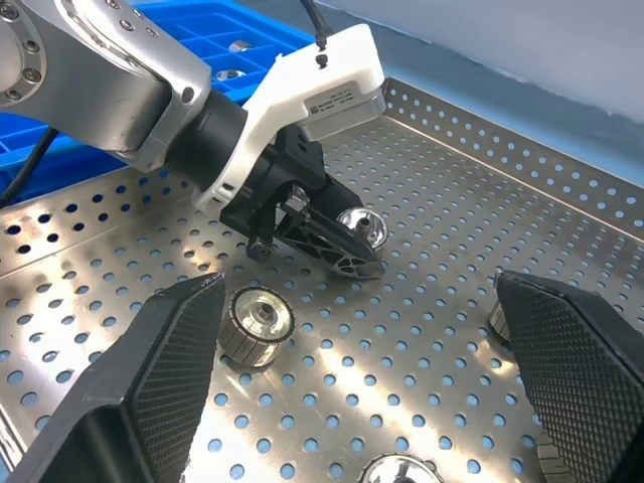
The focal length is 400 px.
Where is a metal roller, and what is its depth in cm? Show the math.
Location: (258, 324)
Opposite edges: (238, 363), (274, 291)
Span in the image = √((274 - 238)² + (363 - 291)²) = 80 px
Real span ≈ 4.5 cm
Distance = focal length · real span / span in the image = 400 · 4.5 / 80 = 22.5 cm
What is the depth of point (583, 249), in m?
0.352
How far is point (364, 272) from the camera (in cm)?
28.6
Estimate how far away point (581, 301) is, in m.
0.075
